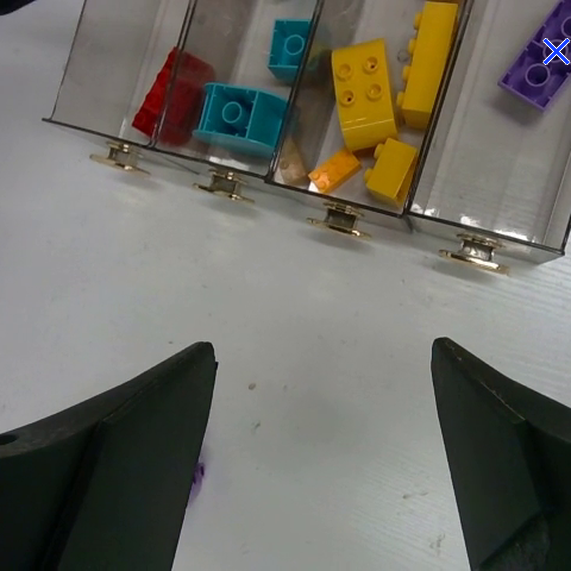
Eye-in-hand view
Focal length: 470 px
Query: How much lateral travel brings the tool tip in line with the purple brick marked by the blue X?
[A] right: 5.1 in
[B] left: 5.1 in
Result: A
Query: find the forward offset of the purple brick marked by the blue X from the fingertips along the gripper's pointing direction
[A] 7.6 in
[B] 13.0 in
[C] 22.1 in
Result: A
